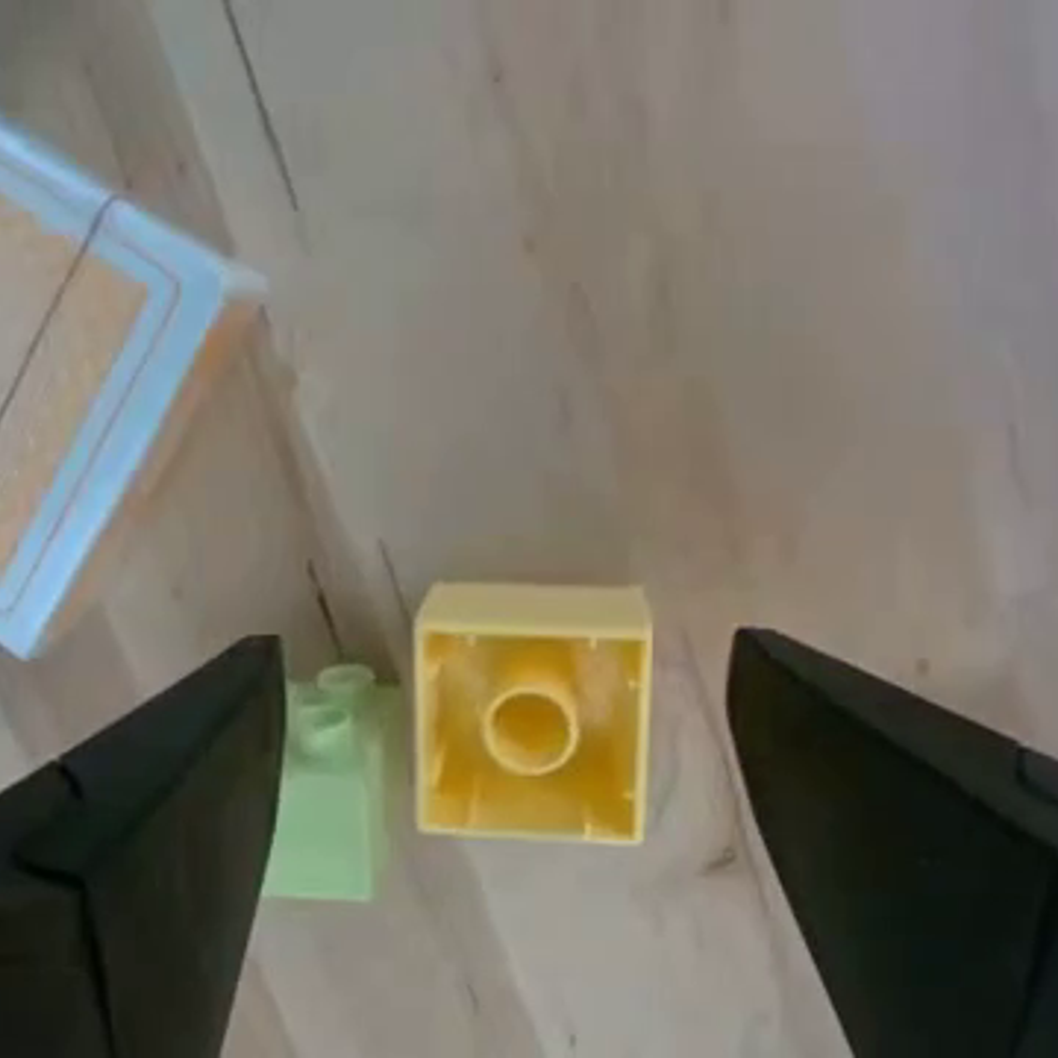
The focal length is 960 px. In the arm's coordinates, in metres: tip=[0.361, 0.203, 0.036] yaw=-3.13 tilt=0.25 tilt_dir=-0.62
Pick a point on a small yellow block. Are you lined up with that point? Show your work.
Small yellow block: pixel (530, 715)
Where the gripper would land: (544, 628)
Gap right in the picture ≈ -0.001 m
Gap up in the picture ≈ -0.012 m
Picture right, in the arm's axes = (cos(yaw), sin(yaw)) = (cos(-3.13), sin(-3.13)) = (-1.000, -0.012)
Picture up, in the arm's axes = (-sin(yaw), cos(yaw)) = (0.012, -1.000)
Move = gap right × picture right + gap up × picture up = -0.001 × (-1.000, -0.012) + (-0.012) × (0.012, -1.000) = (0.001, 0.012) m
Target = tip + move = (0.361, 0.203) + (0.001, 0.012) = (0.362, 0.215) m
Length of the move = √(0.001² + 0.012²) = 0.012 m
Lined up (within 0.02 m)? 0.012 < 0.02, so yes
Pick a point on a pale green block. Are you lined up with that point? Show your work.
Pale green block: pixel (327, 809)
Where the gripper would land: (544, 628)
Gap right in the picture ≈ -0.027 m
Gap up in the picture ≈ -0.024 m
Picture right, in the arm's axes = (cos(yaw), sin(yaw)) = (cos(-3.13), sin(-3.13)) = (-1.000, -0.012)
Picture up, in the arm's axes = (-sin(yaw), cos(yaw)) = (0.012, -1.000)
Move = gap right × picture right + gap up × picture up = -0.027 × (-1.000, -0.012) + (-0.024) × (0.012, -1.000) = (0.027, 0.024) m
Target = tip + move = (0.361, 0.203) + (0.027, 0.024) = (0.388, 0.227) m
Length of the move = √(0.027² + 0.024²) = 0.036 m
Lined up (within 0.02 m)? 0.036 ≥ 0.02, so no
